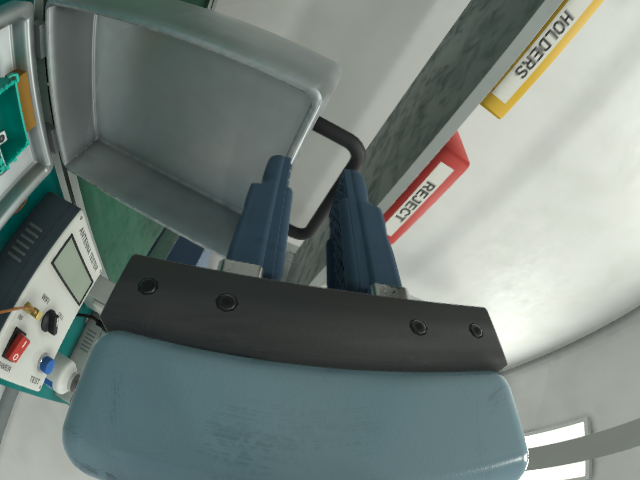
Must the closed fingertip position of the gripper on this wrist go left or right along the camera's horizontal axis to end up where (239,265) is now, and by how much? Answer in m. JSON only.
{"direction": "left", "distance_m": 0.017}

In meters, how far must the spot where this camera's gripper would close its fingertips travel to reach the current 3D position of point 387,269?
0.071

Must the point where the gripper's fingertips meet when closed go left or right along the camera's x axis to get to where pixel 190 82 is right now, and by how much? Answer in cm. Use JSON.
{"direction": "left", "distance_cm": 9.1}

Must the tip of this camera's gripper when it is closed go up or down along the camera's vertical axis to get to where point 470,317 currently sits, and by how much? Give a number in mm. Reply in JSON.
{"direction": "down", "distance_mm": 47}

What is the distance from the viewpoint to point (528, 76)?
0.229m

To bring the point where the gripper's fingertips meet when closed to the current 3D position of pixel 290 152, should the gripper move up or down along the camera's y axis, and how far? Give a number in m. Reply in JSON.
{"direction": "up", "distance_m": 0.020}

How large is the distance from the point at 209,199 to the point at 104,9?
191 millimetres

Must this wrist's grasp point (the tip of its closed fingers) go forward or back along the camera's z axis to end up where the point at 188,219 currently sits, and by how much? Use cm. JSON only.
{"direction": "forward", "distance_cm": 10.3}

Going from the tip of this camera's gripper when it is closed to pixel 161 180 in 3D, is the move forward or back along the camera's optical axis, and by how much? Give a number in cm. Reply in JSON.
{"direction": "forward", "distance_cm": 11.2}

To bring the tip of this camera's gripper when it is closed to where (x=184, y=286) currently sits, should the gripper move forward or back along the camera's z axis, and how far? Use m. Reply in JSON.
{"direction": "back", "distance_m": 0.091}

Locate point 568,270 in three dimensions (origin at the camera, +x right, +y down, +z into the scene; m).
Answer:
(0.893, 0.110, 0.850)

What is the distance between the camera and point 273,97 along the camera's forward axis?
190 millimetres

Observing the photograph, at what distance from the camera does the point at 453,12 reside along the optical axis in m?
0.428

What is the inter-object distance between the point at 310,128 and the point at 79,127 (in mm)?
238

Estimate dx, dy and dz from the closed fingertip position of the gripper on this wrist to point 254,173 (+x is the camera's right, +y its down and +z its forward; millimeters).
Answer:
(-49, -28, 92)

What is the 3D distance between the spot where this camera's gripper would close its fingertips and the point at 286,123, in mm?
78

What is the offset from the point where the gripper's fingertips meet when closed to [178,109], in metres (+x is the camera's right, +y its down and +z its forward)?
(-0.109, -0.078, 0.061)

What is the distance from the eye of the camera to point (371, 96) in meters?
0.605

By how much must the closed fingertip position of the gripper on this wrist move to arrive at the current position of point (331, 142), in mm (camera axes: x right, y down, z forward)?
(32, -208, 562)

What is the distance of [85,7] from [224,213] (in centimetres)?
20.9
